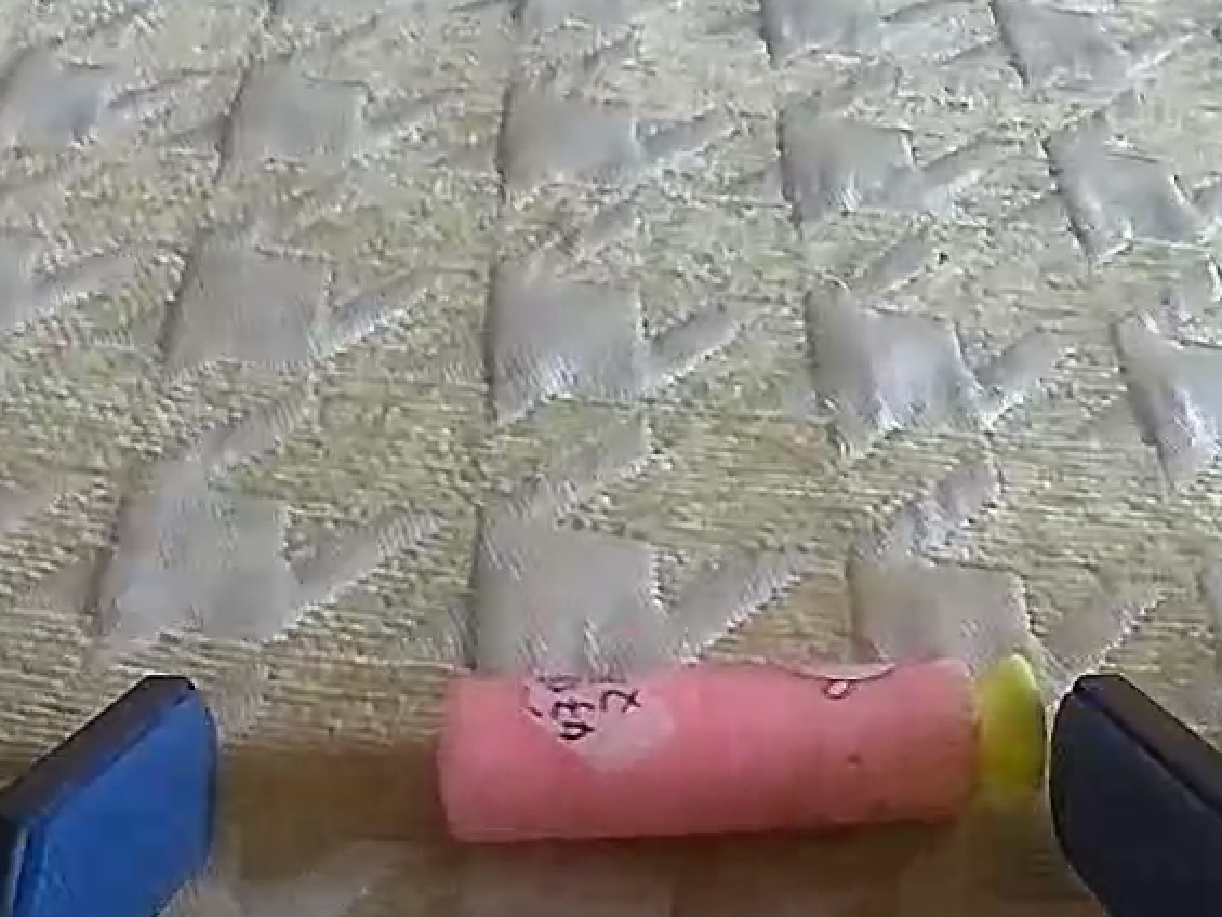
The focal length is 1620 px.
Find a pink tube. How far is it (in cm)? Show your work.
Pixel: (710, 751)
Edges: (737, 663), (745, 835)
Span in pixels = √((745 - 737)² + (835 - 663)²) = 172 px
Physical span ≈ 1.7 cm
Depth = focal length · physical span / span in pixels = 1620 · 1.7 / 172 = 16.0 cm
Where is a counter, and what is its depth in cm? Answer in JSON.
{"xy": [872, 87], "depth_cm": 26.4}
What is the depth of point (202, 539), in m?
0.18
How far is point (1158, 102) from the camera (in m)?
0.27
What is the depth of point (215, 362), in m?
0.21
